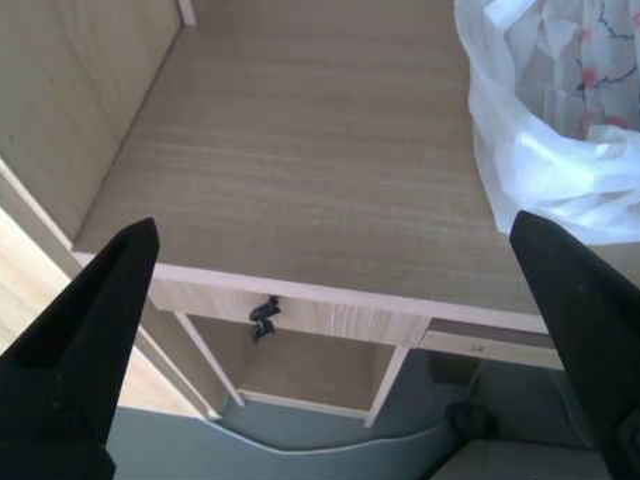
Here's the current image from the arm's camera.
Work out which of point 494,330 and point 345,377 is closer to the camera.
point 494,330

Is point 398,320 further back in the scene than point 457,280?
yep

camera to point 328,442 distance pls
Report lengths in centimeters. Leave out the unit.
87.3

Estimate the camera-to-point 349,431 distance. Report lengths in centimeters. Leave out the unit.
88.3

